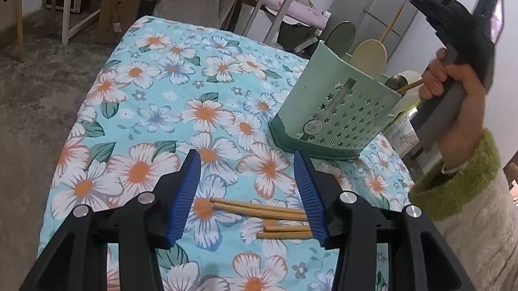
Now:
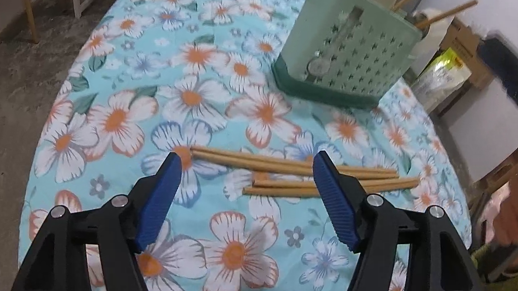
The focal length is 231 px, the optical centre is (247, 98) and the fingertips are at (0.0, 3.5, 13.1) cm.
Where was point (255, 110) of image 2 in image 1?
[261, 166]
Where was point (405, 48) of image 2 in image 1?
[386, 108]
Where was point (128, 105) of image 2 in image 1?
[151, 159]
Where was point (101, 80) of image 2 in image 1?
[117, 129]
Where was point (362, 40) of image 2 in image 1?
[352, 105]
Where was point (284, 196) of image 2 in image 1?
[289, 238]
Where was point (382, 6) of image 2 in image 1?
[371, 77]
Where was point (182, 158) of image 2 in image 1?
[203, 209]
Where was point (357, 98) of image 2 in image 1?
[342, 152]
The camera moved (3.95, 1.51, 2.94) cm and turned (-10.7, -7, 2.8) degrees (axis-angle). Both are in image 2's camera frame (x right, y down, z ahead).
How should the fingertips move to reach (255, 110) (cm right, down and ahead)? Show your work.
Match in image 1: (261, 166)
Lens distortion: small
Without the rotation = (261, 166) rotated by (10.7, 7, -2.8) degrees = (291, 120)
Disparity in x = 291 − 255 = 36 px
Pixels from centre = 291 − 247 = 44 px
Depth = (focal length × move right − pixels from centre × move ahead) / disparity = (231 × 3.95 − 44 × 2.94) / 36 = (912.45 − 129.36) / 36 = 783.09 / 36 = 21.8 cm
Right of the camera = (x − centre x) × depth / focal length = (255 − 247) × 21.8 / 231 = 0.8 cm
Down from the camera = (y − centre y) × depth / focal length = (110 − 98) × 21.8 / 231 = 1.1 cm
From the fingertips = (right, down, depth) − fingertips = (0.8, 1.1, 21.8) − (0.0, 3.5, 13.1) = (0.8, -2.4, 8.7) cm
Would closing now pinch that exact spot? no
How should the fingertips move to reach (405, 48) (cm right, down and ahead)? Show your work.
Match in image 1: (386, 108)
Lens distortion: too large to triangulate
Depth by eye ≈ 22.5 cm
Right of the camera ≈ 18.9 cm
Down from the camera ≈ -6.0 cm
From the fingertips = (right, down, depth) − fingertips = (18.9, -6.0, 22.5) − (0.0, 3.5, 13.1) = (18.9, -9.5, 9.4) cm
Would closing now pinch that exact spot? no
